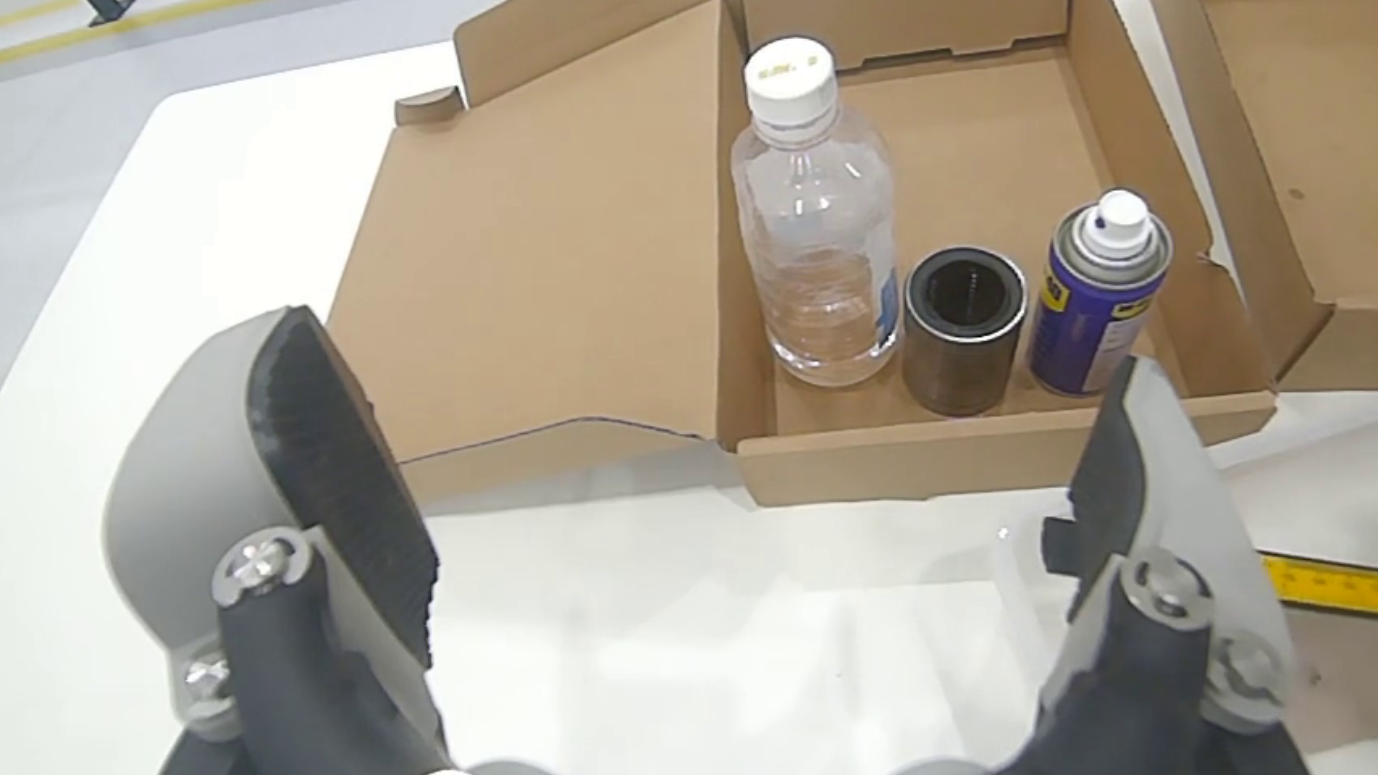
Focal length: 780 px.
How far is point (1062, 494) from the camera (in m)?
0.345
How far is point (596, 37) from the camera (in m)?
0.510
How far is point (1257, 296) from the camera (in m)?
0.358
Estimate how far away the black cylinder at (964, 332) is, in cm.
31.6
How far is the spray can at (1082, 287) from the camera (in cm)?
29.2
